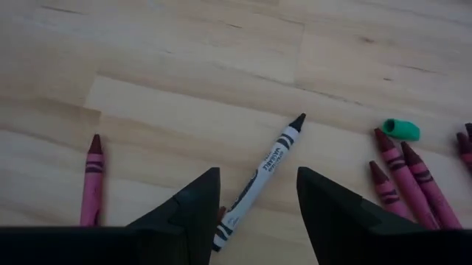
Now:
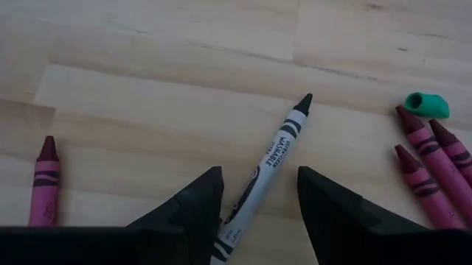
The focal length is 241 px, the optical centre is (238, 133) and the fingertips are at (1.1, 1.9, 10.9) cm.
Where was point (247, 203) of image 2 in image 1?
[246, 197]
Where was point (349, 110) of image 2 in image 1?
[336, 129]
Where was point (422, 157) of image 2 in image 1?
[392, 172]
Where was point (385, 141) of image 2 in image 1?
[362, 157]
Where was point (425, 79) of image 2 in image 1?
[404, 107]
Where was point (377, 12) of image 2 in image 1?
[371, 45]
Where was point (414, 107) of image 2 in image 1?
[388, 130]
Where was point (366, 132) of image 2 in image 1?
[347, 147]
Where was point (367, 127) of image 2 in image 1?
[349, 144]
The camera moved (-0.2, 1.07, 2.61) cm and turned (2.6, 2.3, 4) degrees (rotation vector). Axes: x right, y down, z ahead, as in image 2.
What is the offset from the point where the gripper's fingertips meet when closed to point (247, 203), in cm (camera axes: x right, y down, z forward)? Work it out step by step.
In image 1: (246, 197)
Lens distortion: small
Without the rotation = (246, 197) rotated by (-2.6, -2.3, -4) degrees = (241, 208)
Shift in x = 241 - 247 = -6 px, too small to triangulate
Depth by eye ~ 9.6 cm
Right of the camera = (x - centre x) * depth / focal length = (247 - 238) * 9.6 / 241 = 0.4 cm
Down from the camera = (y - centre y) * depth / focal length = (203 - 133) * 9.6 / 241 = 2.8 cm
Offset = (right, down, depth) - fingertips = (0.4, 2.8, 9.6) - (1.1, 1.9, 10.9) = (-0.7, 0.9, -1.3) cm
Is that point where the fingertips would close? yes
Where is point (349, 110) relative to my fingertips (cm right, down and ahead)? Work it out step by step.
In image 1: (336, 129)
Lens distortion: small
Without the rotation = (336, 129) rotated by (-2.6, -2.3, -4) degrees = (325, 134)
Shift in x = 325 - 349 = -24 px
Pixels from centre = 325 - 238 = 87 px
Depth = (focal length * move right - pixels from centre * move ahead) / shift = (241 * (-0.2) - 87 * 2.61) / (-24) = (-48.2 - 227.07) / (-24) = -275.27 / (-24) = 11.5 cm
Right of the camera = (x - centre x) * depth / focal length = (349 - 238) * 11.5 / 241 = 5.3 cm
Down from the camera = (y - centre y) * depth / focal length = (110 - 133) * 11.5 / 241 = -1.1 cm
Offset = (right, down, depth) - fingertips = (5.3, -1.1, 11.5) - (1.1, 1.9, 10.9) = (4.2, -3.0, 0.6) cm
Is that point where the fingertips would close? no
